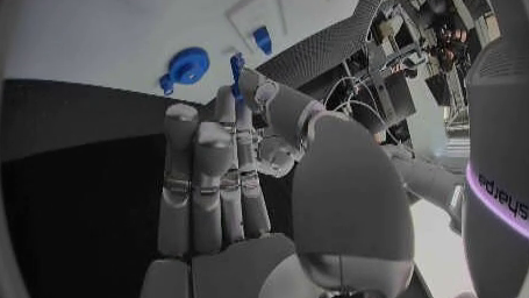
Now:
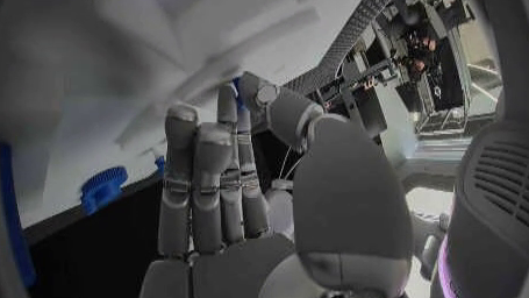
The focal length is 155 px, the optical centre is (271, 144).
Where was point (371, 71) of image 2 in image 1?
[399, 54]
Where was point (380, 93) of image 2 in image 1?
[409, 85]
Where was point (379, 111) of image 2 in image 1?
[408, 94]
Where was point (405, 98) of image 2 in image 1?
[434, 91]
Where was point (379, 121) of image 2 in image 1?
[408, 104]
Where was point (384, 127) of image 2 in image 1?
[412, 111]
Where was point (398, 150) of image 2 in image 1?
[426, 145]
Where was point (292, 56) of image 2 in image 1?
out of view
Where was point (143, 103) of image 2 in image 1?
out of view
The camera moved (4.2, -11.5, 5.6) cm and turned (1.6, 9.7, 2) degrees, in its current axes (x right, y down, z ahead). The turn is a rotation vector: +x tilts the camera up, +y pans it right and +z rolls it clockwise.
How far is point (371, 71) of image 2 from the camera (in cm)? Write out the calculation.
Match in image 1: (399, 54)
Lens distortion: too large to triangulate
Depth by eye: about 94.5 cm
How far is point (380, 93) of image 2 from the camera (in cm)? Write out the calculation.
Match in image 1: (409, 85)
Lens distortion: too large to triangulate
Depth by eye: about 258.2 cm
